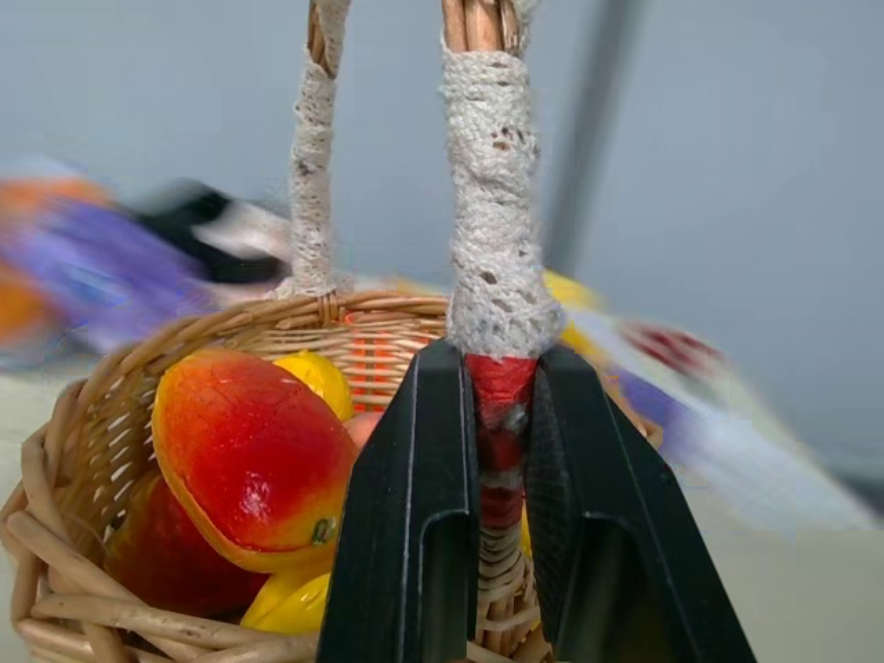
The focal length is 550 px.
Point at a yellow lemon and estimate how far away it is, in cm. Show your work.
Pixel: (322, 377)
Edge pixels: (292, 354), (351, 403)
Size in pixels = sqrt((351 - 292)**2 + (403 - 354)**2) = 77 px
True size ~ 3.4 cm
Depth = focal length * true size / size in pixels = 550 * 3.4 / 77 = 24.3 cm
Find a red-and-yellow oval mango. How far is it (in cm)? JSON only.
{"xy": [249, 448], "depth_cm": 14.4}
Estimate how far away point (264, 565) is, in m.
0.14
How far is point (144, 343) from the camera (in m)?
0.21
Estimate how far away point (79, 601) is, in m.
0.11
